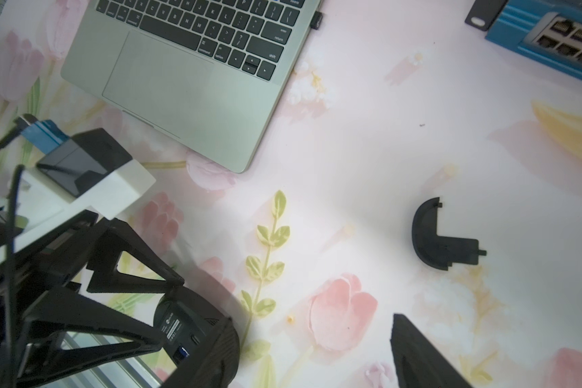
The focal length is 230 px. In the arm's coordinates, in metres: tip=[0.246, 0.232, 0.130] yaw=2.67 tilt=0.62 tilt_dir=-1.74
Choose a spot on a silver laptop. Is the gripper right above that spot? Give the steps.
Silver laptop: at (190, 64)
Going straight down, the gripper lands at: (339, 275)
Offset right in the image ≈ -0.165 m
Offset up in the image ≈ 0.211 m
Image right, in the arm's axes = (cos(yaw), sin(yaw)) = (cos(2.67), sin(2.67)) = (-0.891, 0.454)
Image up, in the arm's axes = (-sin(yaw), cos(yaw)) = (-0.454, -0.891)
Move = offset right × image right + offset up × image up = -0.165 × (-0.891, 0.454) + 0.211 × (-0.454, -0.891) = (0.051, -0.263) m
Goal = tip + move = (0.246, 0.232) + (0.051, -0.263) = (0.297, -0.031) m
Length of the move = √(0.051² + (-0.263)²) = 0.268 m
Lined up (within 0.02 m)? 0.268 ≥ 0.02, so no
